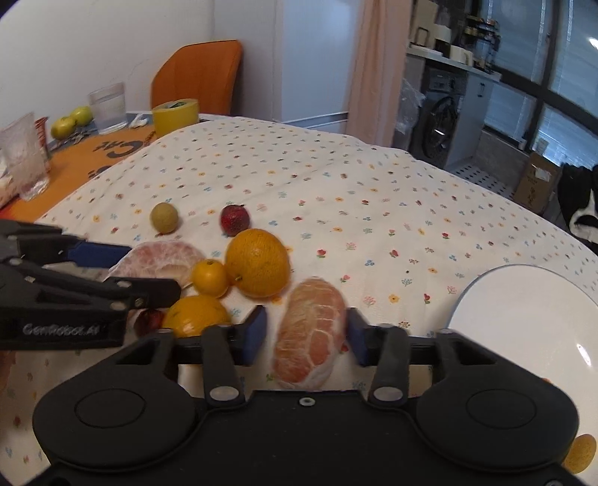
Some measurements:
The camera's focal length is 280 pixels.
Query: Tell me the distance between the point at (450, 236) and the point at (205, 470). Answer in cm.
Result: 26.0
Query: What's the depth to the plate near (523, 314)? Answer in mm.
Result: 151
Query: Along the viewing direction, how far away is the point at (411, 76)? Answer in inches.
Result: 45.6
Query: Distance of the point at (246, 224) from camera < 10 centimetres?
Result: no
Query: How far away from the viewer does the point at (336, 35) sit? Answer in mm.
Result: 766
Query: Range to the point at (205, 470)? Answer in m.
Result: 0.034
